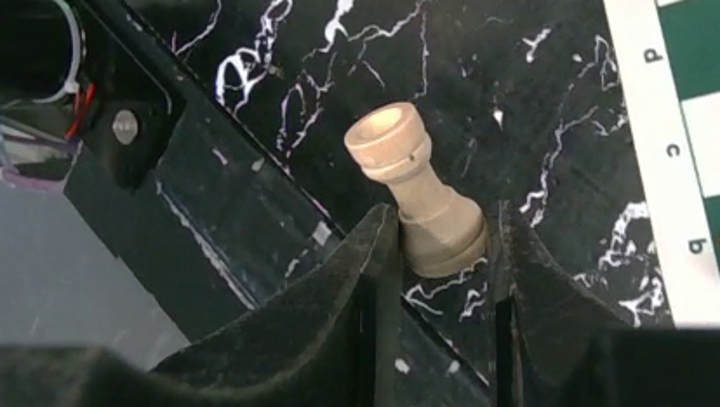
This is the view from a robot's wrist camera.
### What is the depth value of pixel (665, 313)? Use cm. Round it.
About 28 centimetres.

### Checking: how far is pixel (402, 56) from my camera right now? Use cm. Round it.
About 34 centimetres.

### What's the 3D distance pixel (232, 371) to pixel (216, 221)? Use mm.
About 363 millimetres.

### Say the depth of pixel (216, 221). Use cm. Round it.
About 43 centimetres.

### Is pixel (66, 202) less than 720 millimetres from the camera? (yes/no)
Yes.

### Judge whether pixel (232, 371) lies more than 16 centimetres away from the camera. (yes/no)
No.

